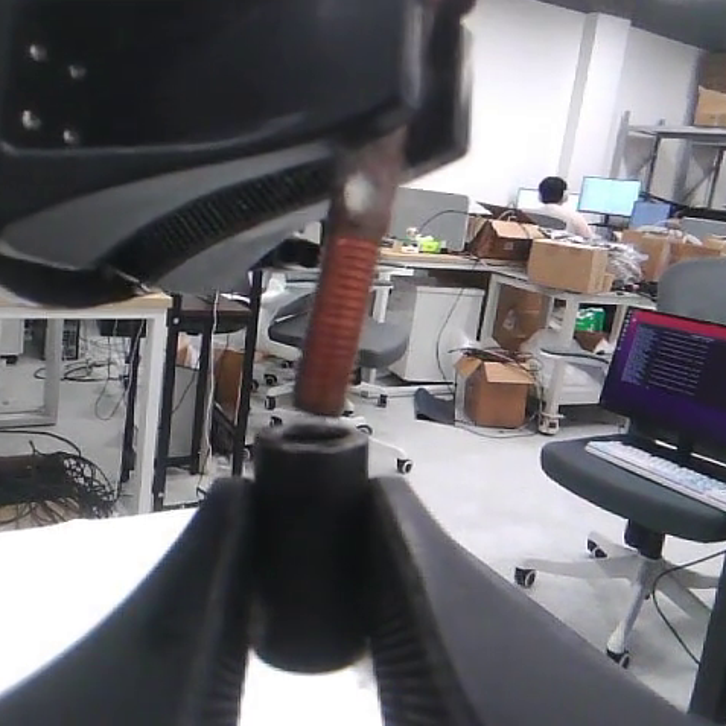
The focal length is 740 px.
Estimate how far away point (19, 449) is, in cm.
259.4
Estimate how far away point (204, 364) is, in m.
2.468
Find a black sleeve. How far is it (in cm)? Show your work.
Position in the image: (308, 506)
Opposite edges: (310, 417), (310, 673)
Span in pixels = 673 − 417 = 256 px
Real span ≈ 3.7 cm
Depth = focal length × real span / span in pixels = 740 × 3.7 / 256 = 10.7 cm
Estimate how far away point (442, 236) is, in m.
3.767
